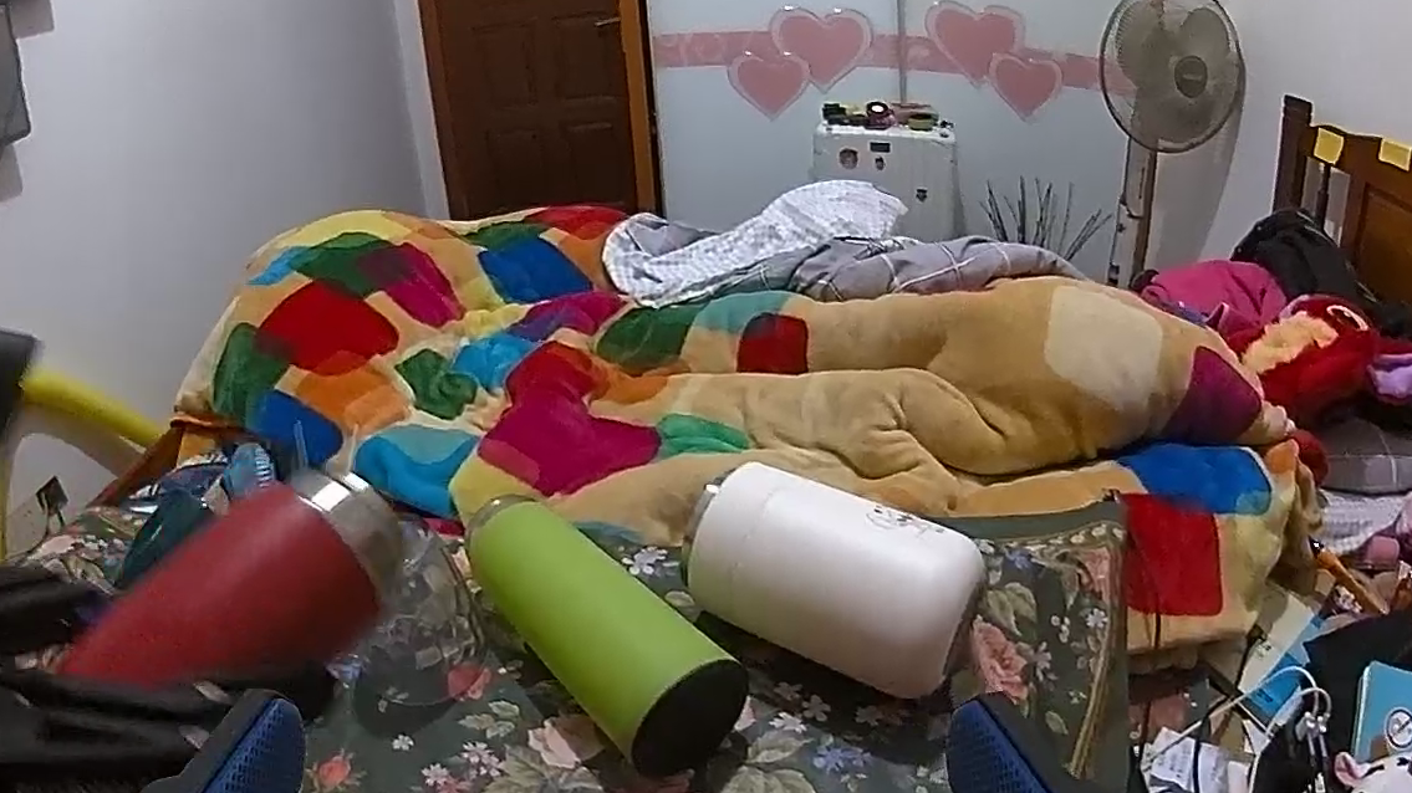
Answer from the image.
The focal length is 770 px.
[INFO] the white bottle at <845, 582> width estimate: 0.080 metres
